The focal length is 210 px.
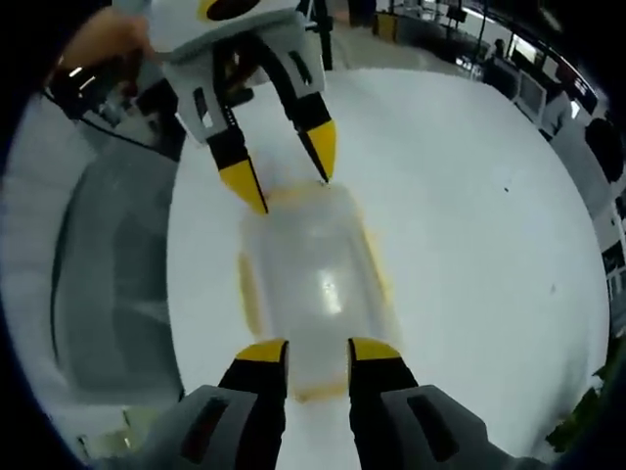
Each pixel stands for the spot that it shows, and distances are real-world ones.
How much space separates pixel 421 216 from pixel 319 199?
0.138 metres

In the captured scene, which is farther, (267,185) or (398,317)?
(267,185)

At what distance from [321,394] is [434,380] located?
0.132m

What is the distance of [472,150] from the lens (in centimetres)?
29.4

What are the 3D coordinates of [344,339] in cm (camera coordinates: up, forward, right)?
(-10.5, 20.2, 3.0)

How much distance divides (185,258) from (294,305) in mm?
174

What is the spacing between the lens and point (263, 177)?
0.293 m

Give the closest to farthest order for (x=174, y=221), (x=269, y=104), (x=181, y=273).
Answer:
1. (x=181, y=273)
2. (x=174, y=221)
3. (x=269, y=104)

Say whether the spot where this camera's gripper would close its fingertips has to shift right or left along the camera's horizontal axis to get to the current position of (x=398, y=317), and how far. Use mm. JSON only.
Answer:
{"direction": "right", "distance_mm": 79}

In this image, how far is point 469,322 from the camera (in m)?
0.189

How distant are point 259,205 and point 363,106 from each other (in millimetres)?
353

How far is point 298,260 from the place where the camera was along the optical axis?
0.789 ft

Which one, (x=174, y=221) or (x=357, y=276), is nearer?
(x=357, y=276)

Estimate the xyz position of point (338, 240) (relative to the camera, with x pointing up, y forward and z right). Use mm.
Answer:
(0, 246, 27)

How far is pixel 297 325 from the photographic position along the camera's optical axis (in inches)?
8.35

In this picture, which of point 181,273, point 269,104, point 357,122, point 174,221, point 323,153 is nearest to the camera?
point 323,153

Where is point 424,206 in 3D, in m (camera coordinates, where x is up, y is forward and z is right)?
(0.048, 0.254, 0.149)

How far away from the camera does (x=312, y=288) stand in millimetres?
227

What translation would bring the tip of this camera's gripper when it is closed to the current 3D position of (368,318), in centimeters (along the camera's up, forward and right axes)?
(-2.9, 8.0, 4.5)

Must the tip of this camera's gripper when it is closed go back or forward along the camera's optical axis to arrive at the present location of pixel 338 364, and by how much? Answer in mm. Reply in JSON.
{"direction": "forward", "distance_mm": 64}

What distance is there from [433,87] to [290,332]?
0.677 meters

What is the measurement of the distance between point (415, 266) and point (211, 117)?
24.5 centimetres

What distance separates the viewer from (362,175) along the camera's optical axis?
0.280 m

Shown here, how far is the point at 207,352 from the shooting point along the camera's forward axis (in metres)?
0.204

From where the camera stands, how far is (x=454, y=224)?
24.0 centimetres

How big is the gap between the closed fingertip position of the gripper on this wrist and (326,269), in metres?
0.108
